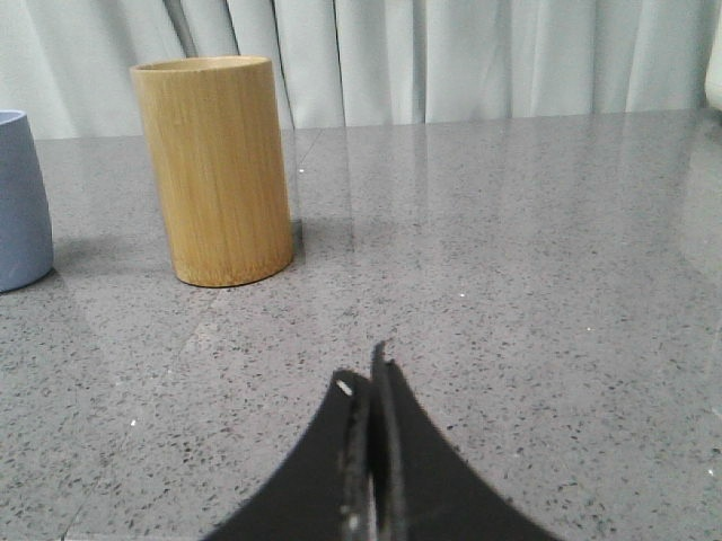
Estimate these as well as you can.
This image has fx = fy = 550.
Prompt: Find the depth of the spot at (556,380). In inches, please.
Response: About 9.7 inches.

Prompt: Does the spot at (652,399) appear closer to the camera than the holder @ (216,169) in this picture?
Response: yes

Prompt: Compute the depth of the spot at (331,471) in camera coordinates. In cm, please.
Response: The camera is 7.6 centimetres from the spot at (331,471).

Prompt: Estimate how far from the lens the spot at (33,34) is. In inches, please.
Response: 28.9 inches, roughly.

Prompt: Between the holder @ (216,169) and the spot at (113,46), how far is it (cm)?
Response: ~52.9 centimetres

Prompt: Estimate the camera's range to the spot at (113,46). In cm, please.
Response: 73.3 centimetres from the camera.

